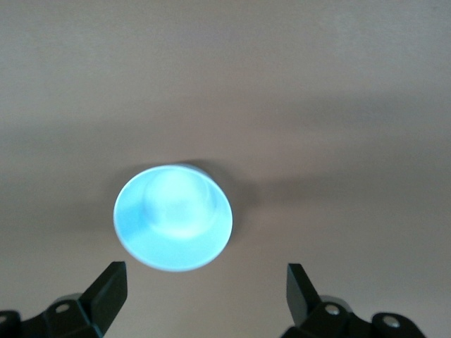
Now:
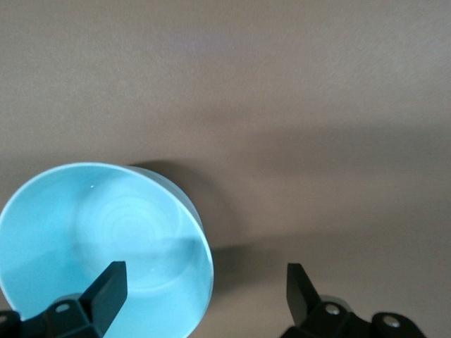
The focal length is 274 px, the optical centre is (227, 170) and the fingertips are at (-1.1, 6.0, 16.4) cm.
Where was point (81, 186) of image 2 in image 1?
[147, 179]
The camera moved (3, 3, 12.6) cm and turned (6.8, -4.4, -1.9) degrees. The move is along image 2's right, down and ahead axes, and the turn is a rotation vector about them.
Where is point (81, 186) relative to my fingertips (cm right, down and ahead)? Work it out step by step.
Same point in image 1: (147, 179)
Lens distortion: small
Corrected for the turn = (147, 179) rotated by (-6.8, 4.4, 1.9) degrees = (168, 209)
Parallax in x = 168 − 81 = 87 px
Pixels from centre = 168 − 227 = -59 px
Depth = (focal length × move right − pixels from centre × move ahead) / parallax = (274 × 3 − (-59) × 12.6) / 87 = (822 − (-743.4)) / 87 = 1565.4 / 87 = 18.0 cm
Right of the camera = (x − centre x) × depth / focal length = (81 − 227) × 18.0 / 274 = -9.6 cm
Down from the camera = (y − centre y) × depth / focal length = (186 − 170) × 18.0 / 274 = 1.1 cm
Offset = (right, down, depth) − fingertips = (-9.6, 1.1, 18.0) − (-1.1, 6.0, 16.4) = (-8.5, -4.9, 1.6) cm
Between the fingers? no
